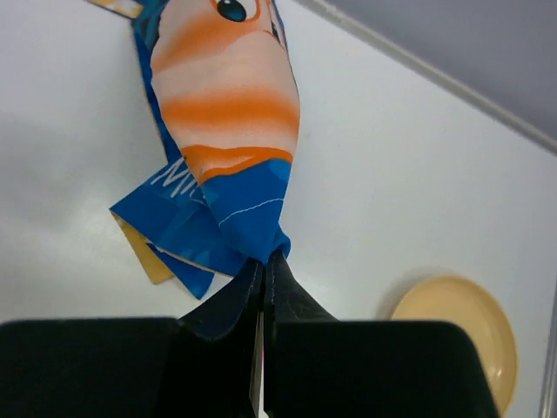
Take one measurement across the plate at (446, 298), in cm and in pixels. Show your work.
True span ≈ 17.7 cm
Edge pixels: (417, 285), (516, 372)
Span in pixels = sqrt((516 - 417)^2 + (372 - 285)^2) = 132 px
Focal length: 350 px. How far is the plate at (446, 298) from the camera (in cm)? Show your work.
Distance from the camera = focal length * true span / span in pixels = 350 * 17.7 / 132 = 46.9 cm
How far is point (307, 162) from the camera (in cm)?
44.1
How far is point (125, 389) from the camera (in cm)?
3.0
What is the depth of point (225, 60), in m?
0.184
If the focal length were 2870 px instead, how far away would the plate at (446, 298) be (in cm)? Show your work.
Distance from the camera = focal length * true span / span in pixels = 2870 * 17.7 / 132 = 384.8 cm
